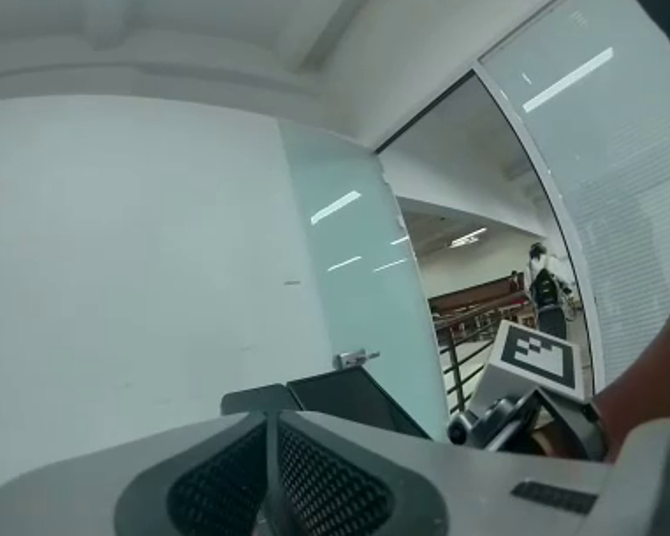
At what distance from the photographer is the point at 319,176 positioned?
1.47m

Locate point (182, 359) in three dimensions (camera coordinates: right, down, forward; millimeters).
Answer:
(-547, 335, 824)

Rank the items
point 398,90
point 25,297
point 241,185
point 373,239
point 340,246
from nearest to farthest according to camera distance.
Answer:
point 25,297, point 241,185, point 340,246, point 373,239, point 398,90

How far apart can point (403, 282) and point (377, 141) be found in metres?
1.00

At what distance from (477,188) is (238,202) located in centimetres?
383.0

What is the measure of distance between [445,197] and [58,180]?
10.810 feet

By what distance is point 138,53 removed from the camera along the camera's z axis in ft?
3.83

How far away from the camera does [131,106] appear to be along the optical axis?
3.106 ft

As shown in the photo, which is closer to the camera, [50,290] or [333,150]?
[50,290]

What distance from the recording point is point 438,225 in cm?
493.4

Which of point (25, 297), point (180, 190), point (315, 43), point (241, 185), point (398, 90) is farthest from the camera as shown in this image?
point (315, 43)

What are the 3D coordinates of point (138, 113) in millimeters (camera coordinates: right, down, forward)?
(-897, -778, 961)

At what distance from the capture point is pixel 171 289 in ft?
2.87

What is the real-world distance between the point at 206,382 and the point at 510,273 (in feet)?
20.94

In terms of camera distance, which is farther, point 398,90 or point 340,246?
point 398,90

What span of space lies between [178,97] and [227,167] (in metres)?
0.75

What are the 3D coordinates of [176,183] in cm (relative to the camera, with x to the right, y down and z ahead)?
(-67.0, -38.4, 100.0)

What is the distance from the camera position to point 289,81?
6.454 feet

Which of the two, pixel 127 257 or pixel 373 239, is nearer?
pixel 127 257

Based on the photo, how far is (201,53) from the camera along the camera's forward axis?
1479mm

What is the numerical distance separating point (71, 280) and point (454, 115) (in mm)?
3914

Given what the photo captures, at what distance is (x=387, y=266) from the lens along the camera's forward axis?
1.59m

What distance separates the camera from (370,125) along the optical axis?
1936mm
